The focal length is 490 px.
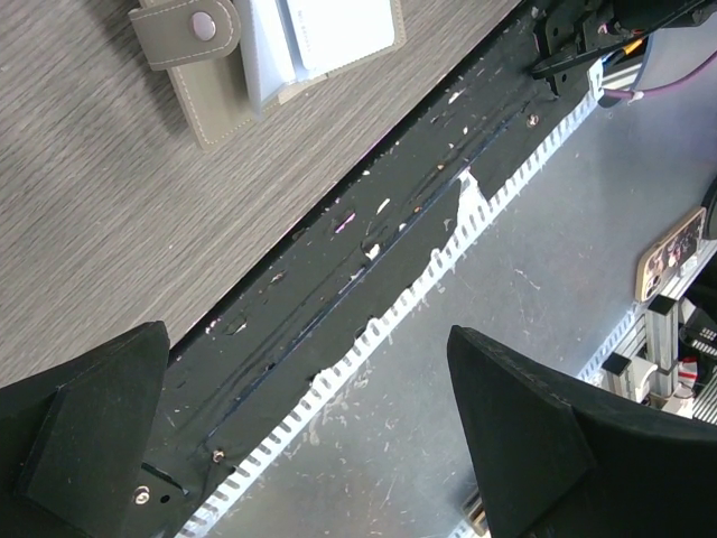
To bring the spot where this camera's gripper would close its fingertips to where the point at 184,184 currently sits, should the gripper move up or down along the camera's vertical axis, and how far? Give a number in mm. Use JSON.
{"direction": "up", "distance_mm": 63}

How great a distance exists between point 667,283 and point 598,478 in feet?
2.456

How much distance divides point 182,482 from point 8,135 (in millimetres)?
233

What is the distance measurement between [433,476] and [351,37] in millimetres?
432

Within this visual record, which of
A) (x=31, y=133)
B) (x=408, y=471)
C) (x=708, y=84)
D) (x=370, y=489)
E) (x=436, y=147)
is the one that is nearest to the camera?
(x=31, y=133)

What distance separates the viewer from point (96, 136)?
21.4 centimetres

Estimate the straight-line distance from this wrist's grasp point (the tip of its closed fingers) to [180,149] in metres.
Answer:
0.143

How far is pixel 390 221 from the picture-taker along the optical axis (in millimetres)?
353

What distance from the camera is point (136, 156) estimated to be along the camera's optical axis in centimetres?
22.8

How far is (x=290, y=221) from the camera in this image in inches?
11.73

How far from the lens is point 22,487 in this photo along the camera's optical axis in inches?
2.78

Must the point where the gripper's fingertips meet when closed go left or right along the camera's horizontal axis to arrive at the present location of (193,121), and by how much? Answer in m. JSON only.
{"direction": "left", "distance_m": 0.054}

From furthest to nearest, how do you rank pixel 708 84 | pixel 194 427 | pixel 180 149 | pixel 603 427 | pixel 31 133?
pixel 708 84 → pixel 194 427 → pixel 180 149 → pixel 31 133 → pixel 603 427

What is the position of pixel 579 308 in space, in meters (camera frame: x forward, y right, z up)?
(0.589, 0.257, -0.047)

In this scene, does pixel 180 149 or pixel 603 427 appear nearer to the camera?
pixel 603 427

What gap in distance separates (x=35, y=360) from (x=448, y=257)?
0.978ft

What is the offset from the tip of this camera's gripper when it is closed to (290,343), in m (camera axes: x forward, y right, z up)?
(0.182, -0.030, -0.032)

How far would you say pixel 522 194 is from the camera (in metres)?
0.436

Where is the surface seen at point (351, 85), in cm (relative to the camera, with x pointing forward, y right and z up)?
(29.2, -0.5, 11.0)

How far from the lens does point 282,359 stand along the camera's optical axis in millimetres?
329

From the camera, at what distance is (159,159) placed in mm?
236

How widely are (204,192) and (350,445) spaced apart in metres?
0.255

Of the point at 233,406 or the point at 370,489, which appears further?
the point at 370,489

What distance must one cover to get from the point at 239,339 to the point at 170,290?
59mm

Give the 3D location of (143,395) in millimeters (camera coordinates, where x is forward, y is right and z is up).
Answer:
(123, -57, -33)

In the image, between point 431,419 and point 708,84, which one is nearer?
point 431,419

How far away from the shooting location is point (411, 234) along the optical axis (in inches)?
14.41
